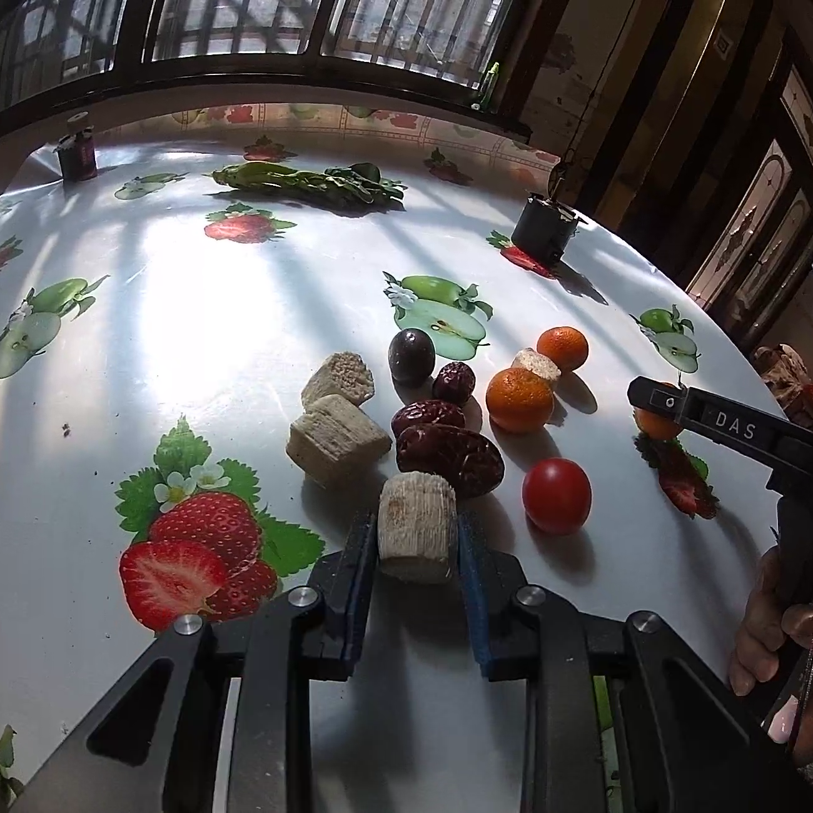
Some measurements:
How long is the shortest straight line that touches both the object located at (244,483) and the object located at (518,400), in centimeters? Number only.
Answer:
10.6
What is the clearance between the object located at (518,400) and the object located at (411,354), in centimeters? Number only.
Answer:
2.7
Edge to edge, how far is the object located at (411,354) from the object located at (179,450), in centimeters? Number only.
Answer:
8.9
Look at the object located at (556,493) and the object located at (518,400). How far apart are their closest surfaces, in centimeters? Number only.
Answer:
2.8
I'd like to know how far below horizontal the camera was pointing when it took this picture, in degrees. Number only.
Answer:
46
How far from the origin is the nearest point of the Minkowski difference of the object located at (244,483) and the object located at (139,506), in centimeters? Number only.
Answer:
2.4
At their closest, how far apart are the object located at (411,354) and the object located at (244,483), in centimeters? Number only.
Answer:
7.8
